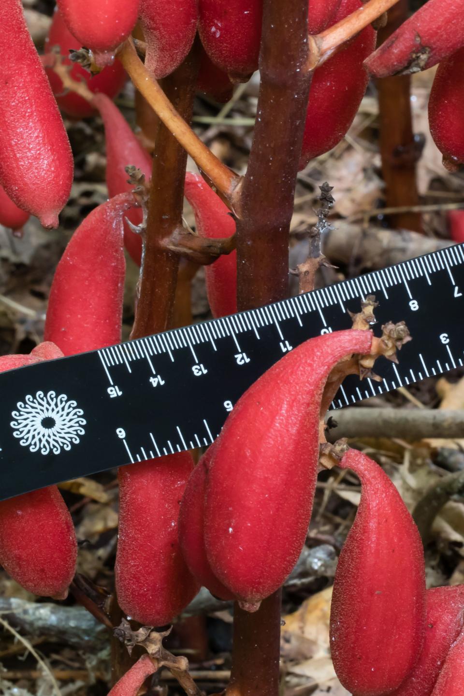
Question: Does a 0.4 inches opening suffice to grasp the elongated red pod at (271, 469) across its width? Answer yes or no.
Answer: No

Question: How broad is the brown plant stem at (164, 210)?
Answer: 0.3 inches

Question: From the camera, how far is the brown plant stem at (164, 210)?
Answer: 12.5 inches

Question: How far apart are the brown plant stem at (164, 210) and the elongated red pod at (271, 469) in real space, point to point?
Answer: 3.2 inches

